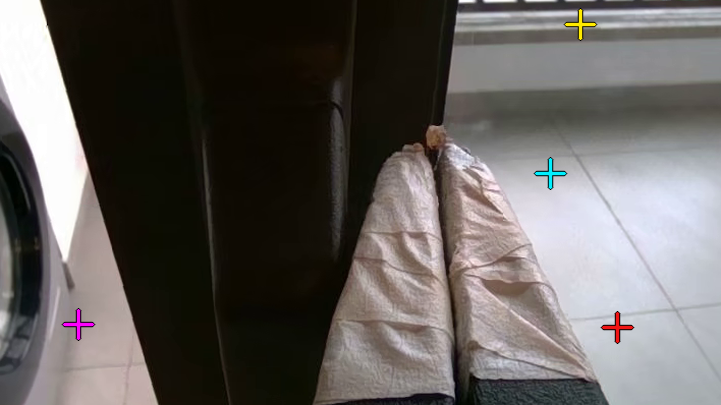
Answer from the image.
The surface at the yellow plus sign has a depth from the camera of 6.2 feet.
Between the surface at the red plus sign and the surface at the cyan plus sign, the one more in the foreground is the surface at the red plus sign.
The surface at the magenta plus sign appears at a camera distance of 4.4 feet.
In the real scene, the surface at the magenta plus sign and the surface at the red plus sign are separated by 3.7 feet, point to point.
